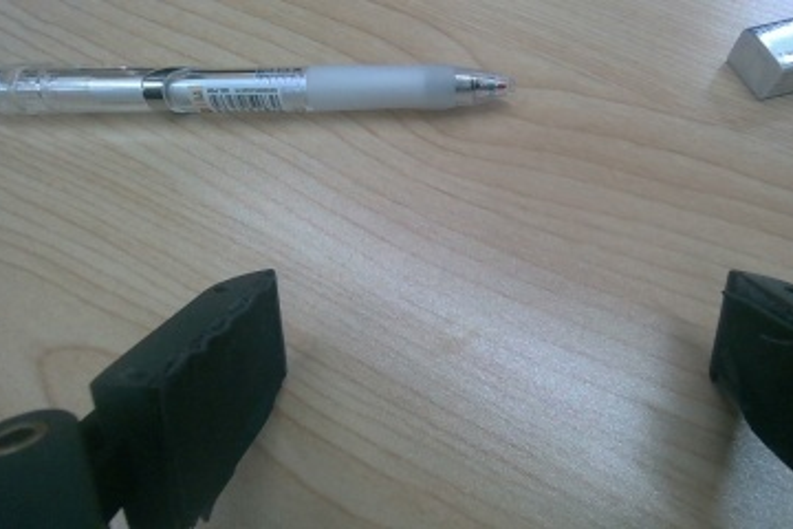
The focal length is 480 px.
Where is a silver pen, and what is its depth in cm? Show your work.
Position in the image: (357, 87)
Edge pixels: (250, 70), (251, 112)
Span in pixels = sqrt((251 - 250)**2 + (112 - 70)**2) = 42 px
Actual span ~ 1.1 cm
Depth = focal length * actual span / span in pixels = 480 * 1.1 / 42 = 12.6 cm
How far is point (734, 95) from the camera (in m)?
0.134
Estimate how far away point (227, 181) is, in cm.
12.1
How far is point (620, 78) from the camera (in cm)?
13.7
